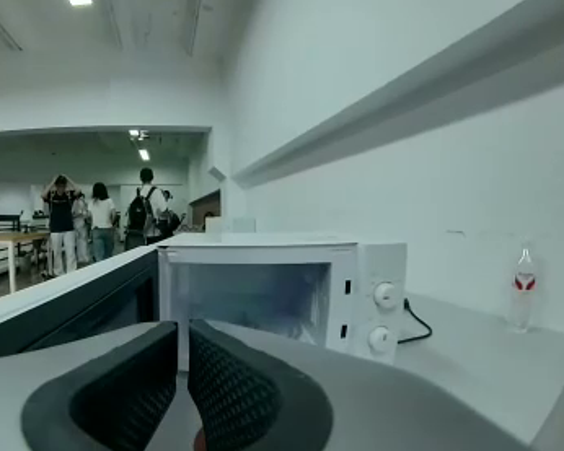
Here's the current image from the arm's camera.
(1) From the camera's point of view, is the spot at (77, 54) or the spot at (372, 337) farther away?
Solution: The spot at (77, 54).
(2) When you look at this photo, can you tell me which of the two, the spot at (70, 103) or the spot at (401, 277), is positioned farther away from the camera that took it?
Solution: The spot at (70, 103).
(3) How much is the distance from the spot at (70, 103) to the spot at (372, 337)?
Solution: 334 centimeters.
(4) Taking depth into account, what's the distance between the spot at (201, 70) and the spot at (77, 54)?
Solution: 165 centimeters.
